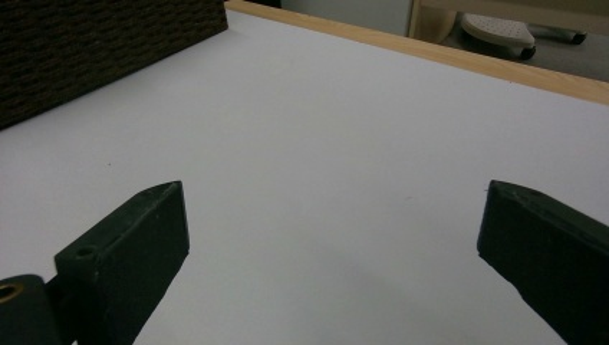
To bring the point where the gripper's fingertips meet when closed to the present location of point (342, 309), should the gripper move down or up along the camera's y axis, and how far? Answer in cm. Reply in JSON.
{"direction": "down", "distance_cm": 7.6}

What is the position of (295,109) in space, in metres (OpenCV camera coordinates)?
(-0.010, -0.068, 0.340)

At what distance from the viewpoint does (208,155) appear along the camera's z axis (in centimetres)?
29.8

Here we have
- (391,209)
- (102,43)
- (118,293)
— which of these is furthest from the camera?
(102,43)

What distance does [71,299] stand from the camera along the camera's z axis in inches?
2.34

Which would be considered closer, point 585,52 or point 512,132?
point 512,132

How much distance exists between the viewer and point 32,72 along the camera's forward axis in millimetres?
348

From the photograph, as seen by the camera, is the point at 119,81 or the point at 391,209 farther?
the point at 119,81

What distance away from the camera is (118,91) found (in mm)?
399

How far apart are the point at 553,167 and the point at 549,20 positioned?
1.20 metres

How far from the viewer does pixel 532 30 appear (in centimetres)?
171.0

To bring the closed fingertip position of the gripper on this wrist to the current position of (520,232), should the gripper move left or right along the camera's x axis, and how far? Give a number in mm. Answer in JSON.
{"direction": "right", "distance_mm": 46}

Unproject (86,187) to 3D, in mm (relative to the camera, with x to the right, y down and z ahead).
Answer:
(-196, 14, 280)

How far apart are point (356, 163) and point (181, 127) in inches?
7.54

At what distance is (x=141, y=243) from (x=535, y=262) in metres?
0.09

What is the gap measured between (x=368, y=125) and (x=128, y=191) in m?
0.23

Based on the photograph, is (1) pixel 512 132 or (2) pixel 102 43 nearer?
(1) pixel 512 132

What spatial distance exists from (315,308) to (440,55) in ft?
1.30

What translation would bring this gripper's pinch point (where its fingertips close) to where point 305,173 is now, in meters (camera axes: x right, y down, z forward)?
(-0.008, -0.006, 0.160)

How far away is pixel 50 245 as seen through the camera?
238mm

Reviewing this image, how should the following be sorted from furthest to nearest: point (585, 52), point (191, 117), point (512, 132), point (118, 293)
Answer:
point (585, 52) → point (191, 117) → point (512, 132) → point (118, 293)

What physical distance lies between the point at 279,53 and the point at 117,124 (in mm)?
228

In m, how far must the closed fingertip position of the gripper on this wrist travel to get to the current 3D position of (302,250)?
0.12

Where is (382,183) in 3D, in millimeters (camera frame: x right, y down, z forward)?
(65, 9, 257)

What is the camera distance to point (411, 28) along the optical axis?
54.96 inches

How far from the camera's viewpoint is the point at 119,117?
0.36 meters

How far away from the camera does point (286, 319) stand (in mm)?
186
